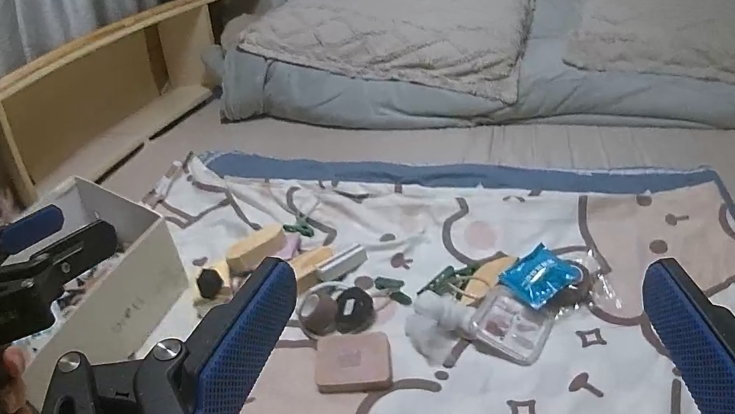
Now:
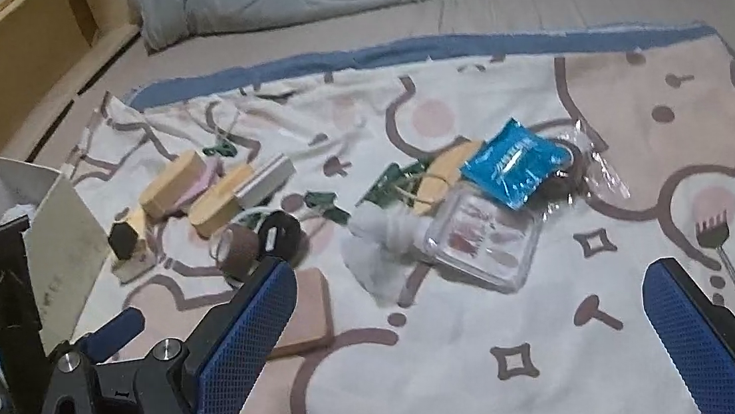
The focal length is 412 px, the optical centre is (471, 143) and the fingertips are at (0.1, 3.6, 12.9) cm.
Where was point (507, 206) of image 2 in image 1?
[530, 306]
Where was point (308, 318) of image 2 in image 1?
[374, 366]
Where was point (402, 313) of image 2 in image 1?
[446, 372]
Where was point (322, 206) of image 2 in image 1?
[390, 289]
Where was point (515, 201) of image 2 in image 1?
[536, 303]
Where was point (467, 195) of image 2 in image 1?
[502, 295]
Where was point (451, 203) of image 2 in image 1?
[490, 300]
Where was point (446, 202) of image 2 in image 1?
[486, 299]
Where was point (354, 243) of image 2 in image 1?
[416, 318]
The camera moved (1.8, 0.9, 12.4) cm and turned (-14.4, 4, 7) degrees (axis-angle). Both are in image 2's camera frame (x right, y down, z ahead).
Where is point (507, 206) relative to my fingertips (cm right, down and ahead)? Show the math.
Same point in image 1: (530, 306)
Lens distortion: too large to triangulate
Estimated depth ≈ 31.1 cm
Right of the camera = (x − centre x) × depth / focal length = (507 − 471) × 31.1 / 412 = 2.7 cm
Down from the camera = (y − centre y) × depth / focal length = (206 − 143) × 31.1 / 412 = 4.8 cm
From the fingertips = (right, down, depth) − fingertips = (2.7, 4.8, 31.1) − (0.1, 3.6, 12.9) = (2.6, 1.2, 18.2) cm
Is that point where the fingertips would close? no
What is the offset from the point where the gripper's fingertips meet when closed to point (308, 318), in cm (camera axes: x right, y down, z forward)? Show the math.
Same point in image 1: (374, 366)
Lens distortion: too large to triangulate
Estimated depth ≈ 25.1 cm
Right of the camera ≈ -11.3 cm
Down from the camera ≈ 12.1 cm
From the fingertips = (right, down, depth) − fingertips = (-11.3, 12.1, 25.1) − (0.1, 3.6, 12.9) = (-11.4, 8.5, 12.2) cm
Is that point where the fingertips would close? no
